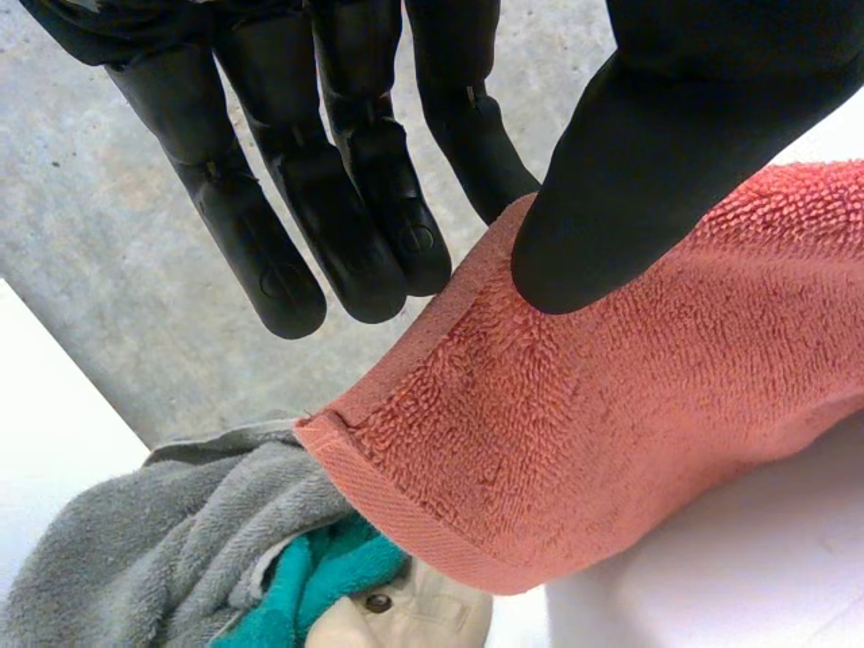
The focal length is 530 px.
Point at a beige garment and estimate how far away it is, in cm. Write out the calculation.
Pixel: (420, 614)
Opposite edges: (336, 603), (492, 603)
Size in pixels = 492 - 336 = 156 px
Actual size: about 8.9 cm
Depth = focal length * actual size / size in pixels = 530 * 8.9 / 156 = 30.2 cm
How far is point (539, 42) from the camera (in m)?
0.69
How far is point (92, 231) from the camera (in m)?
0.62
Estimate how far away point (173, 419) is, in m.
0.68
